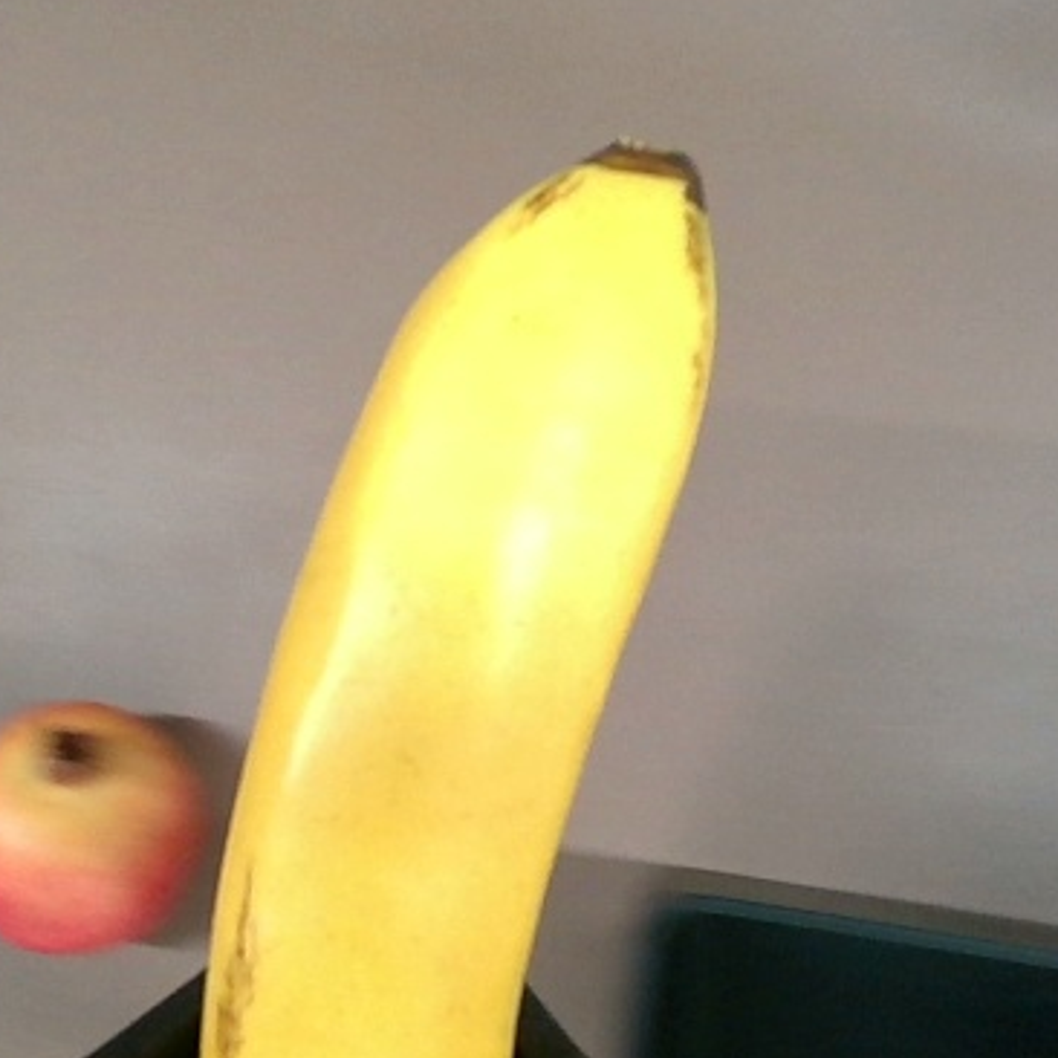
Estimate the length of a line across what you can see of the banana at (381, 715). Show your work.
True size ~ 3.2 cm
Endpoints: (265, 690), (584, 759)
Size in the image = sqrt((584 - 265)**2 + (759 - 690)**2) = 326 px
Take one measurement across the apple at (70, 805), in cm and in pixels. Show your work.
True size ~ 7.4 cm
Endpoints: (70, 703), (70, 952)
Size in the image = 952 - 703 = 249 px
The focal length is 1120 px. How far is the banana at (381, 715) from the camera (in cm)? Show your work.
Depth = focal length * true size / size in the image = 1120 * 3.2 / 326 = 11.0 cm
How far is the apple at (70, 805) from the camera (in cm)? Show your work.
Depth = focal length * true size / size in the image = 1120 * 7.4 / 249 = 33.3 cm
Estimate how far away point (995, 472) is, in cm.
35.5
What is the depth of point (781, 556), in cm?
36.4
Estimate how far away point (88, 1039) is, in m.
0.391
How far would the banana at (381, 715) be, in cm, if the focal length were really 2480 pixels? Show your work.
Depth = focal length * true size / size in the image = 2480 * 3.2 / 326 = 24.3 cm
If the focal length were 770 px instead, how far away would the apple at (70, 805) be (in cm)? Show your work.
Depth = focal length * true size / size in the image = 770 * 7.4 / 249 = 22.9 cm
